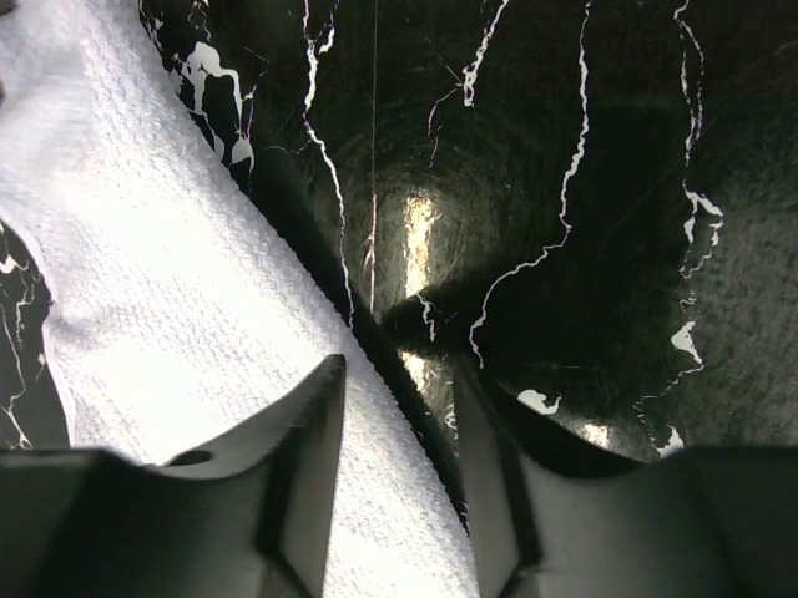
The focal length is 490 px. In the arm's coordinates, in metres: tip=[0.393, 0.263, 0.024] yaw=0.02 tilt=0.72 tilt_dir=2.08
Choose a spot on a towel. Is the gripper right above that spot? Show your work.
Towel: pixel (187, 318)
Where the gripper would land: (413, 354)
Gap right in the image ≈ -0.093 m
Gap up in the image ≈ 0.004 m
Image right, in the arm's axes = (cos(yaw), sin(yaw)) = (cos(0.02), sin(0.02)) = (1.000, 0.020)
Image up, in the arm's axes = (-sin(yaw), cos(yaw)) = (-0.020, 1.000)
Move = gap right × image right + gap up × image up = -0.093 × (1.000, 0.020) + 0.004 × (-0.020, 1.000) = (-0.093, 0.002) m
Goal = tip + move = (0.393, 0.263) + (-0.093, 0.002) = (0.300, 0.265) m
Distance to move = √((-0.093)² + 0.002²) = 0.093 m
Lined up (within 0.02 m)? 0.093 ≥ 0.02, so no
